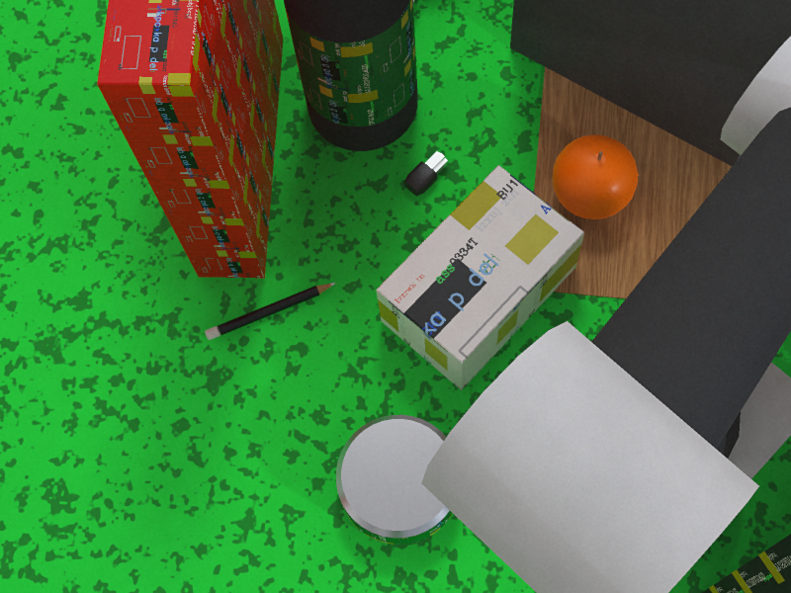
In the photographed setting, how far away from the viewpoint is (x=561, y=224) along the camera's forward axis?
2.792ft

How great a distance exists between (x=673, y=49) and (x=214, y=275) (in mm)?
371

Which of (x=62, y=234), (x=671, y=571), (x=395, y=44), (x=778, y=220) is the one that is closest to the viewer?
(x=671, y=571)

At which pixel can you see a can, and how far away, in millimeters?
(391, 479), 826 millimeters

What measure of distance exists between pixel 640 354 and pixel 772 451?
15.1cm

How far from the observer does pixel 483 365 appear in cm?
88.3

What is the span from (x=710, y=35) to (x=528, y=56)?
0.192 m

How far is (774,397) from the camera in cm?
64.3

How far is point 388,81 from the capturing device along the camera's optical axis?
34.27 inches

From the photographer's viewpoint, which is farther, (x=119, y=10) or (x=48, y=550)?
(x=48, y=550)

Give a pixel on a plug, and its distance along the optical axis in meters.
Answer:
[425,174], 0.930 meters

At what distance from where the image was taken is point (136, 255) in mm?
931

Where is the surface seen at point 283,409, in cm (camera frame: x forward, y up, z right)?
(88.3, -8.2, -8.1)

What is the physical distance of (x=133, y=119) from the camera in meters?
0.693

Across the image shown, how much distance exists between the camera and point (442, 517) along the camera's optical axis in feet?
2.687

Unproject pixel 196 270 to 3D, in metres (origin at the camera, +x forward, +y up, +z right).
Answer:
(0.909, 0.020, -0.148)

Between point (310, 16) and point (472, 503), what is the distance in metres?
0.409

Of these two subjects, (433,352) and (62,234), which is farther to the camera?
(62,234)

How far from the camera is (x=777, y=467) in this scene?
85.3 cm
